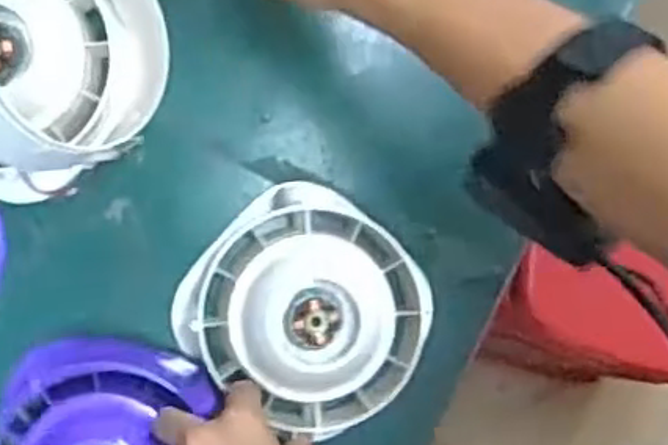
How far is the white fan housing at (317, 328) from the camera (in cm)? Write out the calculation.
Edges: (220, 234), (399, 394)
Physical span ≈ 14.1 cm
Apparent span = sqrt((399 - 220)^2 + (394 - 234)^2) = 240 px
Focal length ≈ 980 px
Distance = focal length * physical span / apparent span = 980 * 14.1 / 240 = 57.6 cm
